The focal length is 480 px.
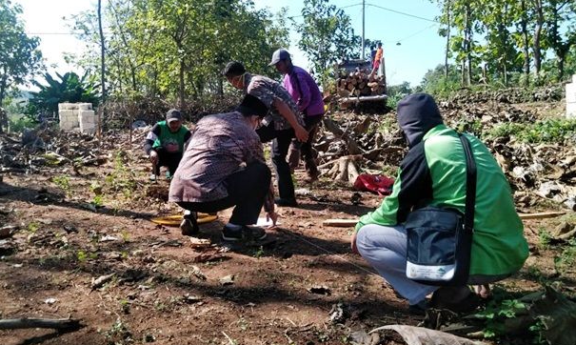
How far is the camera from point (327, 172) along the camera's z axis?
7207 mm

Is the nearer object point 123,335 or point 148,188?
point 123,335

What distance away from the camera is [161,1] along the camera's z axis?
43.4ft

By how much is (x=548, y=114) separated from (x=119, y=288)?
11018 mm

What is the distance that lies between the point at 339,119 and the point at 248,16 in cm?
899

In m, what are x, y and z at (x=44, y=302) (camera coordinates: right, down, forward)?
(-1.46, 0.78, 2.85)

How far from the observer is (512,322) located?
7.93ft

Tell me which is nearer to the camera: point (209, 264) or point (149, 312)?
point (149, 312)

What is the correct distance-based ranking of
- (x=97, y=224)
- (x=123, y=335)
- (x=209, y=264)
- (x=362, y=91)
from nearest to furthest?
(x=123, y=335), (x=209, y=264), (x=97, y=224), (x=362, y=91)

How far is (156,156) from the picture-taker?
19.3 ft

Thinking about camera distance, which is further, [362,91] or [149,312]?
[362,91]

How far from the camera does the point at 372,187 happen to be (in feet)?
20.7

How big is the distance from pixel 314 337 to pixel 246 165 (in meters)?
1.72

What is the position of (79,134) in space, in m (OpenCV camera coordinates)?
(-5.28, -0.95, 11.98)

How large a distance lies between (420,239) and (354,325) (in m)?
0.62

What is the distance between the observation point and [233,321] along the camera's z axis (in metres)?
2.71

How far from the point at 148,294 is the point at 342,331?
4.04 feet

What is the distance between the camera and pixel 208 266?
140 inches

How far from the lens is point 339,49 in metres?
30.9

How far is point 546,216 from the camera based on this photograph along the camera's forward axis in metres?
5.02

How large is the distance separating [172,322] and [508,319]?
176 cm

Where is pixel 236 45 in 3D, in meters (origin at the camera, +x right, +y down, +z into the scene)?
(-1.86, -4.60, 17.30)

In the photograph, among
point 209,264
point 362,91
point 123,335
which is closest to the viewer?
point 123,335
